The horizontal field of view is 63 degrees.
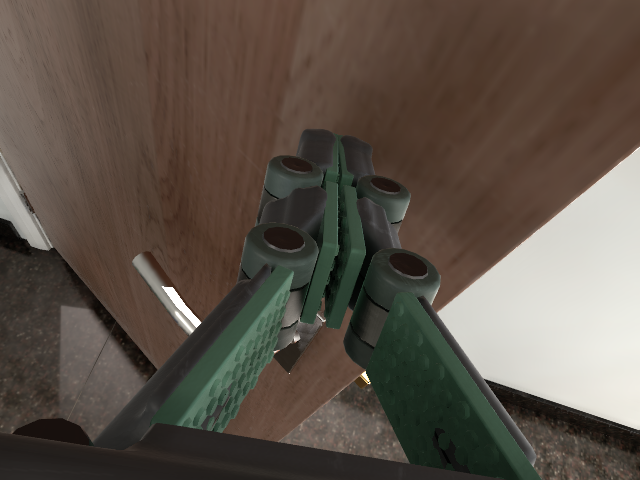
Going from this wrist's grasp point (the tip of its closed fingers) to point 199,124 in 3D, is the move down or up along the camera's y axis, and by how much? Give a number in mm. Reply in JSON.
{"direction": "up", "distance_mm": 52}

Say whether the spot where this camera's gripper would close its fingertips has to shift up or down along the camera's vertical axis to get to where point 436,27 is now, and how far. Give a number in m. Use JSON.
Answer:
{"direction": "up", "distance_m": 0.046}

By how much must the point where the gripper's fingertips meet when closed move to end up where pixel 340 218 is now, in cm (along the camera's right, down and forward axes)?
(0.2, 1.2, -3.6)

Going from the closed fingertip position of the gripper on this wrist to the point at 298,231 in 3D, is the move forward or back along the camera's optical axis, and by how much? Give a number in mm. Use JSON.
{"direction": "back", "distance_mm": 55}

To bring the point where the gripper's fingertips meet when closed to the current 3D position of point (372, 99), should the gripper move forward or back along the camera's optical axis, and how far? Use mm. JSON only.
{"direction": "forward", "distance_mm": 24}

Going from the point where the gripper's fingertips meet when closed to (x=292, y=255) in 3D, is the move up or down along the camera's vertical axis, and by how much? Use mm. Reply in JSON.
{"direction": "down", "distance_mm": 20}

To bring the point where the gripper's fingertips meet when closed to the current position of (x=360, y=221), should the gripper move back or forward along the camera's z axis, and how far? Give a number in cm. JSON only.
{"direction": "back", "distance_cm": 4.1}

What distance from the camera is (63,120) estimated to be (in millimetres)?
542

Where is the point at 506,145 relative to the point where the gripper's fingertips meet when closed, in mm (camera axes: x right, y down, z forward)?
(55, -12, -7)

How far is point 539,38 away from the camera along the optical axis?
0.135 metres

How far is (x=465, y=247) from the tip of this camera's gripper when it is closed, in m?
0.067

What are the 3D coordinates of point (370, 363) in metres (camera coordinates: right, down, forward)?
(0.011, 0.028, 0.116)

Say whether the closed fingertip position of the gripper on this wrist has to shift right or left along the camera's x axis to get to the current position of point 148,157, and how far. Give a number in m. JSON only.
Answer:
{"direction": "left", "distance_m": 0.140}

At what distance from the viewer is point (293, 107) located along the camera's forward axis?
23.2cm

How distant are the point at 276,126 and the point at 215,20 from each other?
5.4 centimetres

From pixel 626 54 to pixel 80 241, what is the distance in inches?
39.54

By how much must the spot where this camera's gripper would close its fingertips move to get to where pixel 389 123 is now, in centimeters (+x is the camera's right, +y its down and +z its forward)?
(2.3, -2.6, 2.4)

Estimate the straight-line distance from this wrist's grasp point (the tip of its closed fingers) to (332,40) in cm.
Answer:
6.0

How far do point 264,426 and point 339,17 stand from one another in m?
0.646

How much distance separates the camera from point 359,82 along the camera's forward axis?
193 millimetres
